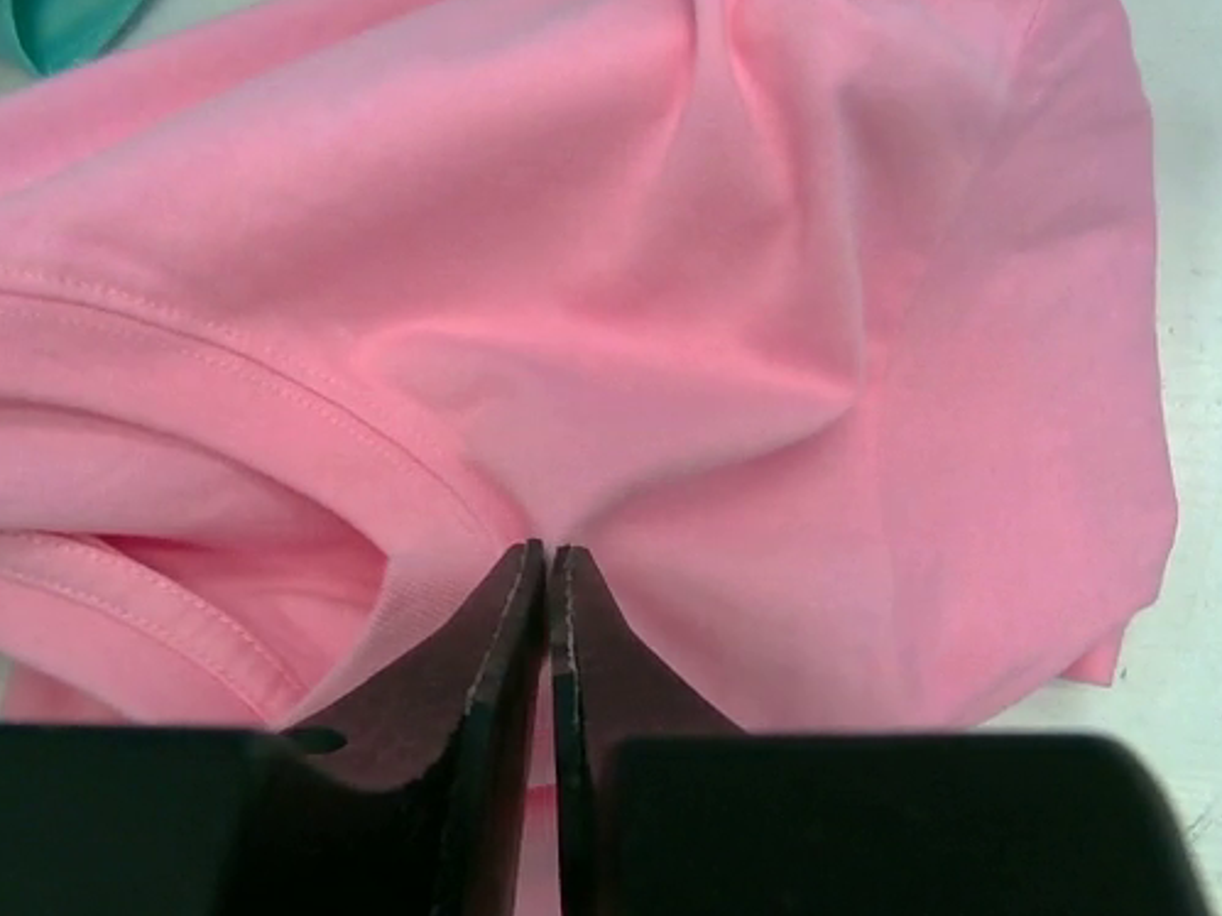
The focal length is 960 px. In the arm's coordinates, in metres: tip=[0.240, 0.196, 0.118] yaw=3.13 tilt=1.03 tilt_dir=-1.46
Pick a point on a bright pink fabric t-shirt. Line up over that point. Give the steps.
Bright pink fabric t-shirt: at (694, 236)
Spot straight below the gripper: (645, 581)
Gap right in the picture ≈ 0.020 m
Gap up in the picture ≈ 0.063 m
Picture right, in the arm's axes = (cos(yaw), sin(yaw)) = (cos(3.13), sin(3.13)) = (-1.000, 0.012)
Picture up, in the arm's axes = (-sin(yaw), cos(yaw)) = (-0.012, -1.000)
Move = gap right × picture right + gap up × picture up = 0.020 × (-1.000, 0.012) + 0.063 × (-0.012, -1.000) = (-0.021, -0.063) m
Target = tip + move = (0.240, 0.196) + (-0.021, -0.063) = (0.219, 0.133) m
Length of the move = √((-0.021)² + (-0.063)²) = 0.066 m
Already lined up (within 0.02 m)? 0.066 ≥ 0.02, so no
